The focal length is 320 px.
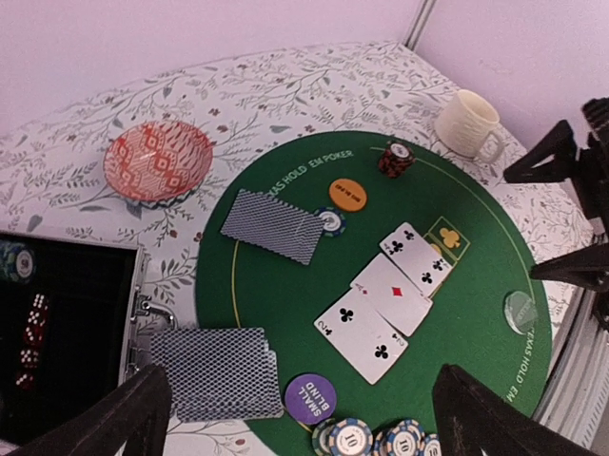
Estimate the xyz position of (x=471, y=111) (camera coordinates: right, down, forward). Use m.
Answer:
(0.277, -0.182, 0.458)

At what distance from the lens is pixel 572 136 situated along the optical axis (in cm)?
20.5

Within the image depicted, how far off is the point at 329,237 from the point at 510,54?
67.6cm

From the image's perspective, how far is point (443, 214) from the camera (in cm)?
42.4

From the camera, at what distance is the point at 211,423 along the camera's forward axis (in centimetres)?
23.3

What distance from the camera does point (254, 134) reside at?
16.99 inches

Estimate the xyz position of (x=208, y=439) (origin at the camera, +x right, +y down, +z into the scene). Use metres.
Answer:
(-0.078, 0.182, 0.224)

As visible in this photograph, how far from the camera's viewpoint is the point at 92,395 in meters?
0.209

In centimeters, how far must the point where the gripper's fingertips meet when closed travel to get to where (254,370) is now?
17.5

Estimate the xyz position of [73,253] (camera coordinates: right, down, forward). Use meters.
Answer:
(-0.219, 0.029, 0.259)

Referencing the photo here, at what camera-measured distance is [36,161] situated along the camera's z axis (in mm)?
328

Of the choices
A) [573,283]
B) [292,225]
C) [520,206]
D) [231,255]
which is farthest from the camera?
[520,206]

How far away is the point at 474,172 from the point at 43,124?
2.309 ft

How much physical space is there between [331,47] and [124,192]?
1.845 ft

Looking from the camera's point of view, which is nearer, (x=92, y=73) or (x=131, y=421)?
(x=131, y=421)

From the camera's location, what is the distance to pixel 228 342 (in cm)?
25.1

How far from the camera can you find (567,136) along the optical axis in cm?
20.6

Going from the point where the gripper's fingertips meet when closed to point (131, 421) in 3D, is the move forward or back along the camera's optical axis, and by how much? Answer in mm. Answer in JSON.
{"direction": "back", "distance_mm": 26}

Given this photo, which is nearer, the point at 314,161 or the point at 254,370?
the point at 254,370

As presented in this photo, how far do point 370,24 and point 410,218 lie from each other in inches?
21.49

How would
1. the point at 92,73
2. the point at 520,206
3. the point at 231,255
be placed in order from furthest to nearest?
the point at 520,206
the point at 92,73
the point at 231,255

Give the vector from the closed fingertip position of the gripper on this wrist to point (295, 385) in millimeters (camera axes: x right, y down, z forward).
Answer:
(-6, 91, 168)

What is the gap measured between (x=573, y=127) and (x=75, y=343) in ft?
3.108

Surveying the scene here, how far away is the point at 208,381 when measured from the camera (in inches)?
9.30

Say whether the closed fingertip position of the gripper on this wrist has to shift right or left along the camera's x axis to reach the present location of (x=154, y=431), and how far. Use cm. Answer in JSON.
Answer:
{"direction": "left", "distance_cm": 4.6}

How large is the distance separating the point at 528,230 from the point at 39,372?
679mm

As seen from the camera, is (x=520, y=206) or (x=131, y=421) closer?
(x=131, y=421)
